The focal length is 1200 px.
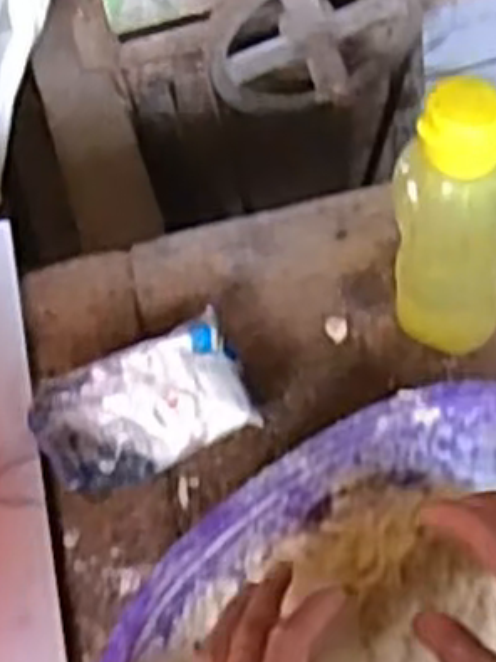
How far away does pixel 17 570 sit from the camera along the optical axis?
2.326 ft

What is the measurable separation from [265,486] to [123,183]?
1.748ft

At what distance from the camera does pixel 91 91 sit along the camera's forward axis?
1128mm

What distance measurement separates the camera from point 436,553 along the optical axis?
640mm

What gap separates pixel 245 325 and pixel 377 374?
0.300 ft

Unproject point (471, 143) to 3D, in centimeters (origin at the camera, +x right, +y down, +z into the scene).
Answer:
(11.3, -9.4, 59.6)

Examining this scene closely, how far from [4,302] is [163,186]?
18.25 inches

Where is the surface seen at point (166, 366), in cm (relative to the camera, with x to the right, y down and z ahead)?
(-4.9, 2.1, 73.8)

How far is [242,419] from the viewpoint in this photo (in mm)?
725

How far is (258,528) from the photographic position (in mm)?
671

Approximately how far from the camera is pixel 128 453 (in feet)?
2.380

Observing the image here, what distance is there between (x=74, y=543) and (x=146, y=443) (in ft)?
0.236

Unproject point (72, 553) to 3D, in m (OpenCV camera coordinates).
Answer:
(-0.102, 0.129, 0.725)

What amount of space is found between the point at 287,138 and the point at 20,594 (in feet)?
1.977

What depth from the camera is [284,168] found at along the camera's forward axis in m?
1.199

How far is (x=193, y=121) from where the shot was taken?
1.185 m

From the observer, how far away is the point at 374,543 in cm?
62.2

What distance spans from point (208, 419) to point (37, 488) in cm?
11.0
